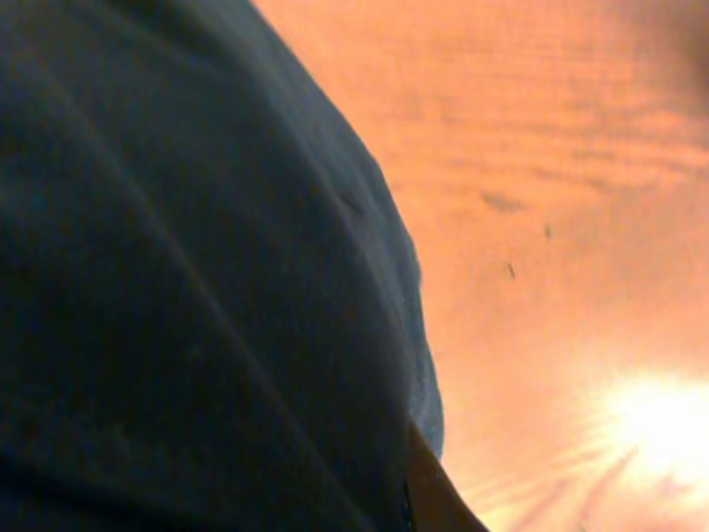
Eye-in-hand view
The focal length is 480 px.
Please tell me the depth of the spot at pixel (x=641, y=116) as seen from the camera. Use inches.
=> Roughly 13.3in from the viewpoint.
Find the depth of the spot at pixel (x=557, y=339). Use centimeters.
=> It's roughly 30.5cm from the lens.
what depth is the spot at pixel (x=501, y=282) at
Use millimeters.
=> The camera is 285mm from the spot at pixel (x=501, y=282).
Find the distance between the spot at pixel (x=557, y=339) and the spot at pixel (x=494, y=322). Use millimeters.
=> Roughly 54mm.
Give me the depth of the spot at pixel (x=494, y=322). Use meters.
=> Depth: 0.283m.
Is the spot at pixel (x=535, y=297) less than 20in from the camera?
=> yes
